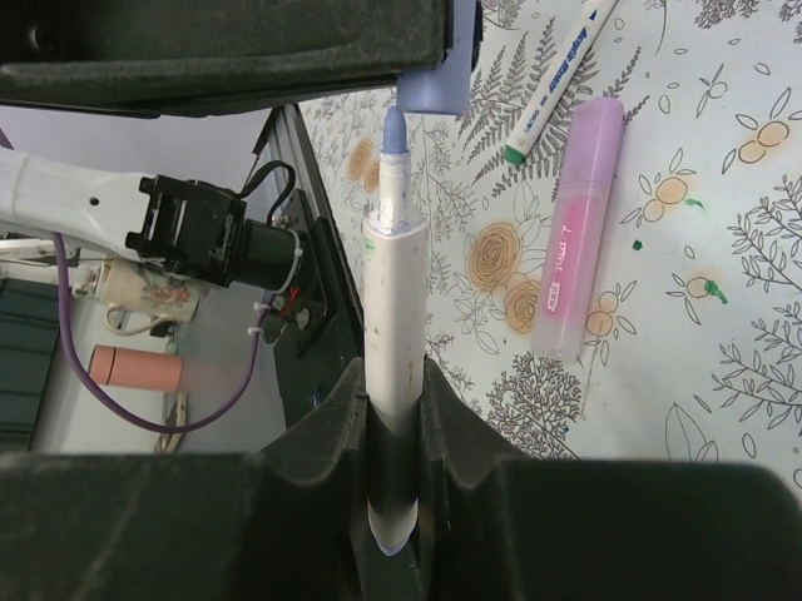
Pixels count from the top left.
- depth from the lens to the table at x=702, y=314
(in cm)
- Depth: 17.8 cm.
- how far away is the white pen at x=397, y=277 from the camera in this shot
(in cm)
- I'd say 9.2 cm.
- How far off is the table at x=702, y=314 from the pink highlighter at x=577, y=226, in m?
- The distance is about 0.061 m.
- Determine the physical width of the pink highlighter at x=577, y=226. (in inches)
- About 0.8 in across.
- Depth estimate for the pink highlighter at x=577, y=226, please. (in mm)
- The depth is 212 mm.
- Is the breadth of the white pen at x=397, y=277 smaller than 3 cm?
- yes
